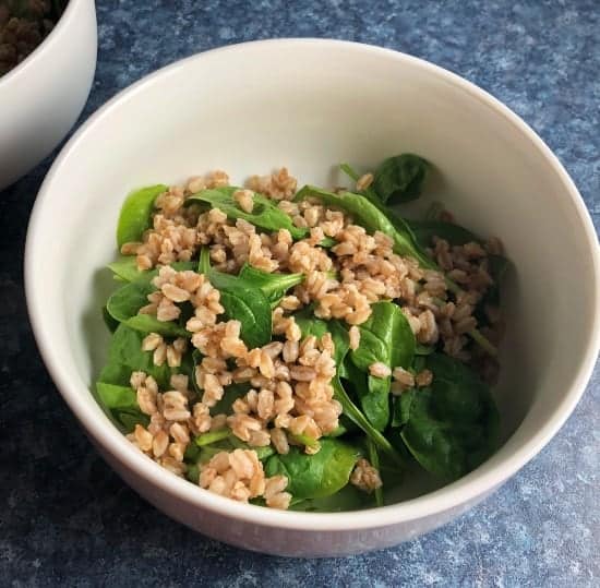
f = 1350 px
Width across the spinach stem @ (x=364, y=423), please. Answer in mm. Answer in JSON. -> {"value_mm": 3}
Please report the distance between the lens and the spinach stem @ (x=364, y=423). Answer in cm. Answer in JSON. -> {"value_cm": 38.3}
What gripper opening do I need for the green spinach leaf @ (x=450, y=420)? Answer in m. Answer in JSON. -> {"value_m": 0.028}
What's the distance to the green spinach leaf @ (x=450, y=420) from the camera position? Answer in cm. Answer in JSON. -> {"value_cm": 38.7}
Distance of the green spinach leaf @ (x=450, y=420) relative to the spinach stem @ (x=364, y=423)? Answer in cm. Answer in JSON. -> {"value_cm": 2.5}
